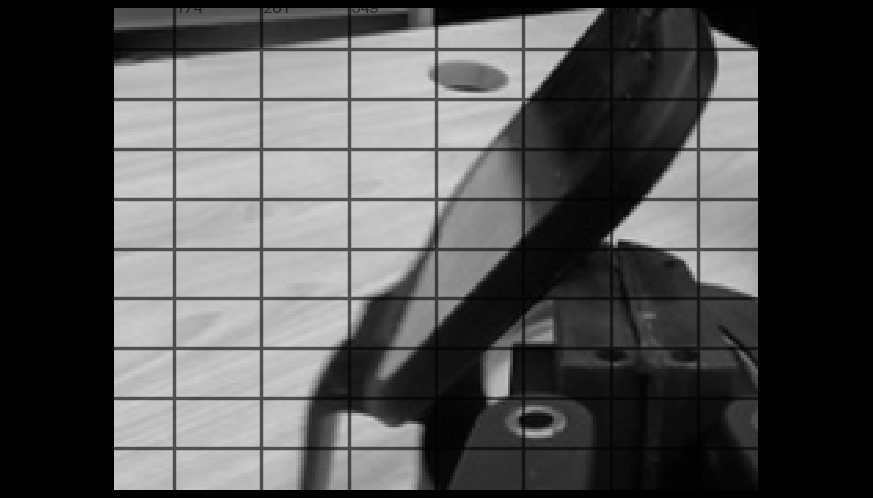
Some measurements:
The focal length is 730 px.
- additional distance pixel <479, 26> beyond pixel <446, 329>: 45.3 cm
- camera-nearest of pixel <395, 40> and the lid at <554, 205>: the lid at <554, 205>
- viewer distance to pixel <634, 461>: 7.9 cm
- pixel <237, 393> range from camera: 24.3 cm
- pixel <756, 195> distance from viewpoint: 36.5 cm
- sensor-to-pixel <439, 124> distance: 40.8 cm
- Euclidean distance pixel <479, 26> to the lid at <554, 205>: 49.2 cm
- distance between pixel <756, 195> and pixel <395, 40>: 26.6 cm
